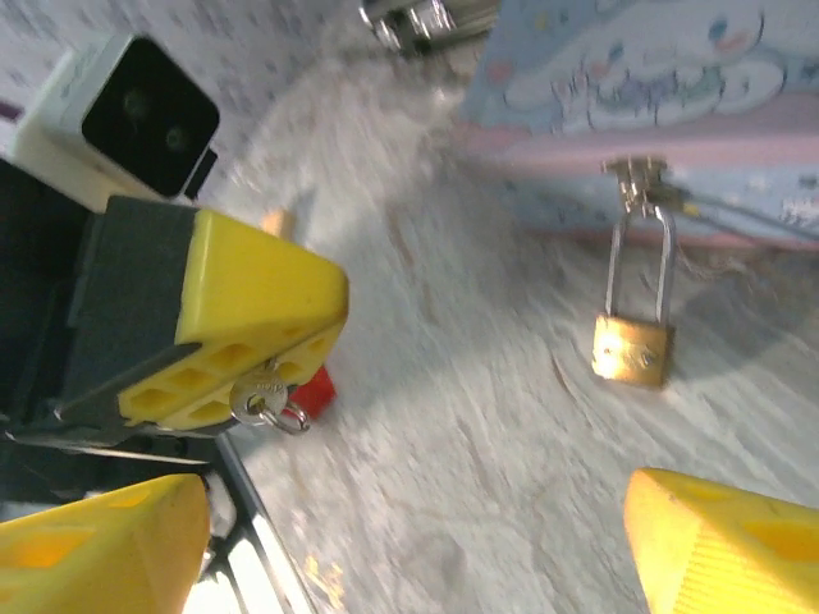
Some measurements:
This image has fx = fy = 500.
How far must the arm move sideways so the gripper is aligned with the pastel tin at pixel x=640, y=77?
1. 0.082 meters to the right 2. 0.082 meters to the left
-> 1
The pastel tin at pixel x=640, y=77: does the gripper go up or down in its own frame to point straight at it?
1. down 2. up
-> 2
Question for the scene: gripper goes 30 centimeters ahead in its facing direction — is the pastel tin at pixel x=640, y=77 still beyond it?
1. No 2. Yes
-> 1
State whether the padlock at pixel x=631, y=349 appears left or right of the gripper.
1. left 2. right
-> 2
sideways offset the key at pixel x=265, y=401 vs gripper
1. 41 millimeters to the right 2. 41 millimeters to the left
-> 2
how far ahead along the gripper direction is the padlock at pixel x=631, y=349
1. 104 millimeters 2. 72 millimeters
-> 1
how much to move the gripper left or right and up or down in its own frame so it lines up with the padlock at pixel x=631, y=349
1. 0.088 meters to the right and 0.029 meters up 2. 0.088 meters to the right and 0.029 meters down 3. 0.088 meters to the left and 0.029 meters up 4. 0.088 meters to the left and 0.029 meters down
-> 2
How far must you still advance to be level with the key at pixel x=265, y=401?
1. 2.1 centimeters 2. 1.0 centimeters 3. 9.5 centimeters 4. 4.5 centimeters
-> 4
